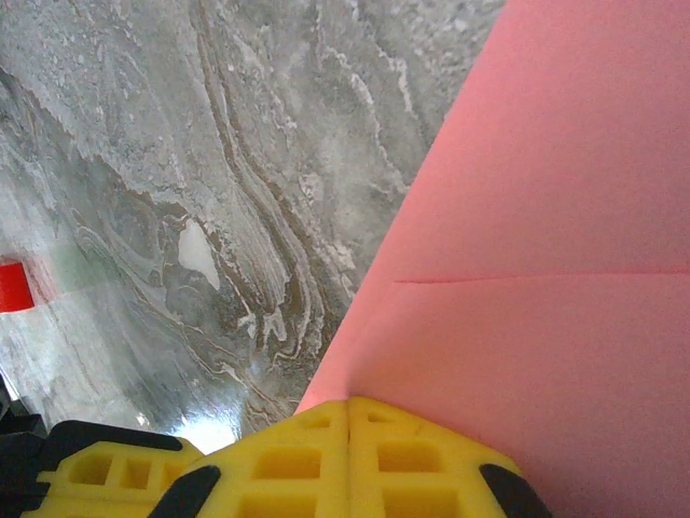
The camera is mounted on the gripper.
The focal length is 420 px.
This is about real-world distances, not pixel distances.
1. Please give distance of the spot at pixel x=422, y=182 from the spot at pixel x=184, y=343. Tell me briefly.
Somewhere around 4.3 in.
2. Which one is closer to the lens, the spot at pixel x=130, y=475 or the paper @ x=550, y=183, in this image? Tell me briefly.
the paper @ x=550, y=183
3. So how far away from us is the spot at pixel x=290, y=206 in this picture? Tell me briefly.
Looks like 3.6 in.
4. Which one is closer to the lens, the spot at pixel x=184, y=343 or the spot at pixel x=392, y=198, in this image? Tell me briefly.
The spot at pixel x=392, y=198, by the look of it.
5. Quick check: how far is the paper @ x=550, y=183 from the spot at pixel x=290, y=206? Tell me briefly.
approx 2.1 in
6. How far back from the lens is the spot at pixel x=357, y=366? Answer in a sentence.
The depth is 3.5 in.
7. In this picture, how far from the camera is the spot at pixel x=460, y=271? Tell me briefly.
2.8 in or so.
